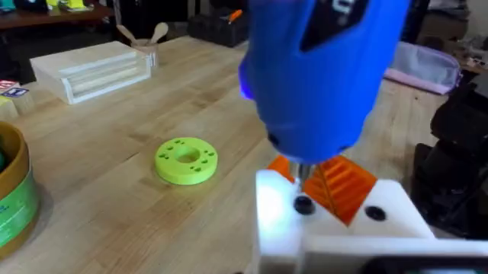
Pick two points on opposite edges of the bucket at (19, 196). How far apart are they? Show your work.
Real size ≈ 12.0 cm
Edges: (19, 132), (19, 246)
Size in the image = 246 − 132 = 114 px
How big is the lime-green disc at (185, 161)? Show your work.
Real size ≈ 8.7 cm
Edges: (155, 161), (216, 161)
Size in the image = 216 − 155 = 61 px
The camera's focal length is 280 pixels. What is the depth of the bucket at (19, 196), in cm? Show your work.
Depth = focal length × real size / size in the image = 280 × 12.0 / 114 = 29.5 cm
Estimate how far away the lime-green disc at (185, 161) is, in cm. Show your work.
Depth = focal length × real size / size in the image = 280 × 8.7 / 61 = 39.9 cm
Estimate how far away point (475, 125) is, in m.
0.344
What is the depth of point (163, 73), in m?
0.671
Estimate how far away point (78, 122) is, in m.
0.478
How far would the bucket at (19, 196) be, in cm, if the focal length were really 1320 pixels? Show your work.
Depth = focal length × real size / size in the image = 1320 × 12.0 / 114 = 138.9 cm
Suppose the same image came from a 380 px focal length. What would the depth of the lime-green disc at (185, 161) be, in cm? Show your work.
Depth = focal length × real size / size in the image = 380 × 8.7 / 61 = 54.2 cm
